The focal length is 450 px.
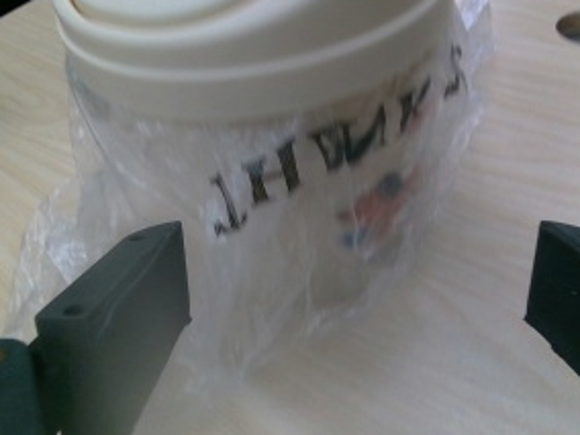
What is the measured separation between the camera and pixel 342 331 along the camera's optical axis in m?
0.208

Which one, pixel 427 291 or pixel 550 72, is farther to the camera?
pixel 550 72

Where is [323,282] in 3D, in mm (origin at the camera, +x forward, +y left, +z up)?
(203, -16, -30)

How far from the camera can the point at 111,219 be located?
192mm

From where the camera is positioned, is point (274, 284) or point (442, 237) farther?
point (442, 237)

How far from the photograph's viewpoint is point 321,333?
0.209 metres

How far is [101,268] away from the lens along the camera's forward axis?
8.1 cm

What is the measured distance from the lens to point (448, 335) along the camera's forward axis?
0.196 m

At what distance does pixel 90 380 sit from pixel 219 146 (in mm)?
74

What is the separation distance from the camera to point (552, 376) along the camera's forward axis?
177 millimetres

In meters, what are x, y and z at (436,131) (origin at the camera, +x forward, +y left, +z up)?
(0.164, -0.055, 0.032)

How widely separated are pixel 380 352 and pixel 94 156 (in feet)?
0.476

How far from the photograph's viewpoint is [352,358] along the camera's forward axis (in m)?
0.199

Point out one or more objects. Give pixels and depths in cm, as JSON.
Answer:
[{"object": "bag", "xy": [297, 237], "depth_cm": 14.3}, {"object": "bin", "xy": [256, 33], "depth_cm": 10.7}]

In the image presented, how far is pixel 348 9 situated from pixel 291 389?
0.155 metres

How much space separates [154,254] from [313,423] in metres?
0.133

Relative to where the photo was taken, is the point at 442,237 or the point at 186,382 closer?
the point at 186,382

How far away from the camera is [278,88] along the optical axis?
4.53 inches
